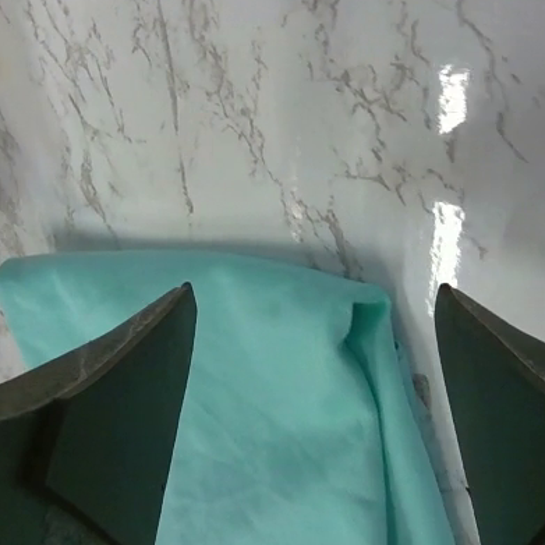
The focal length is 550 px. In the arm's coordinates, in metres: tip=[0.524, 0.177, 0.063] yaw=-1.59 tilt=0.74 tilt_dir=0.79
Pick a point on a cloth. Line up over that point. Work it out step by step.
Cloth: pixel (300, 460)
Where the gripper would land: (390, 245)
Offset right in the picture ≈ -0.026 m
Offset up in the picture ≈ -0.093 m
Picture right, in the arm's axes = (cos(yaw), sin(yaw)) = (cos(-1.59), sin(-1.59)) = (-0.019, -1.000)
Picture up, in the arm's axes = (-sin(yaw), cos(yaw)) = (1.000, -0.019)
Move = offset right × picture right + offset up × picture up = -0.026 × (-0.019, -1.000) + (-0.093) × (1.000, -0.019) = (-0.093, 0.028) m
Target = tip + move = (0.524, 0.177) + (-0.093, 0.028) = (0.431, 0.205) m
Length of the move = √((-0.093)² + 0.028²) = 0.097 m
Lined up before moving (within 0.02 m)? 0.097 ≥ 0.02, so no
